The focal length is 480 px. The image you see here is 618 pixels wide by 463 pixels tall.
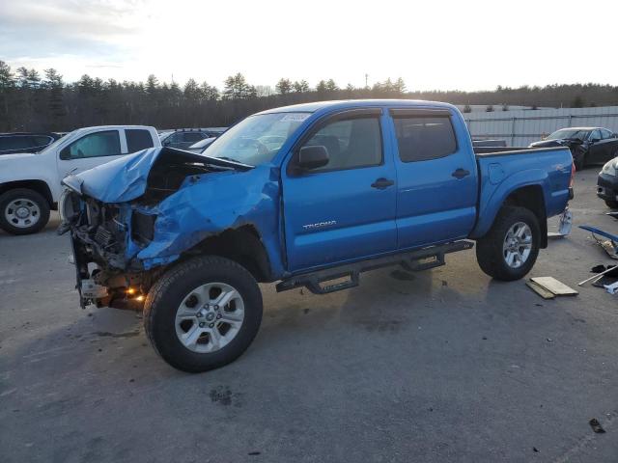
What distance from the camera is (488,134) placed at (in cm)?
2817

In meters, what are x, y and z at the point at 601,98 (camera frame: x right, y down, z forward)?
(31.98, -14.54, 52.41)

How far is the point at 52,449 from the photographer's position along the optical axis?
110 inches

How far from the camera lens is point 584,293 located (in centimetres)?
512

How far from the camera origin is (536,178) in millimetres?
5391

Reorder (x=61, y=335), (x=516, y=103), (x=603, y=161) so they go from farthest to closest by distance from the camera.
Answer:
(x=516, y=103)
(x=603, y=161)
(x=61, y=335)

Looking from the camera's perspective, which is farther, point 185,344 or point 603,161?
point 603,161

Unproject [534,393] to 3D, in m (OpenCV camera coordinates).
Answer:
(1.53, 1.10, 3.26)

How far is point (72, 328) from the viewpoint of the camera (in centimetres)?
450

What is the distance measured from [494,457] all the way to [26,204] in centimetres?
909

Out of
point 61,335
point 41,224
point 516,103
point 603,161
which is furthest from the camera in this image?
point 516,103

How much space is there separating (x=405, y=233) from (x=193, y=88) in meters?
71.8

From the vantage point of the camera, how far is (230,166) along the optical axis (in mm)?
3709

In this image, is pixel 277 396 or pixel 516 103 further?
pixel 516 103

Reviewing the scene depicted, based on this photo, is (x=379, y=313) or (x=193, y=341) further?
(x=379, y=313)

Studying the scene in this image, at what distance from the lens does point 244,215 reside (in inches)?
141

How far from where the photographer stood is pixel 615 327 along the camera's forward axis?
14.0 ft

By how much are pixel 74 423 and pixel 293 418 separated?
137 cm

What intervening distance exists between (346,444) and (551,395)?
1493 millimetres

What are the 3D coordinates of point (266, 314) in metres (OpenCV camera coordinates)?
(-0.42, 0.83, 4.76)

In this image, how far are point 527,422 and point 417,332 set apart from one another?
1.40 m

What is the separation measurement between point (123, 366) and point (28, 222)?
657 centimetres

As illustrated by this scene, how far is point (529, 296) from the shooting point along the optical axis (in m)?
5.06
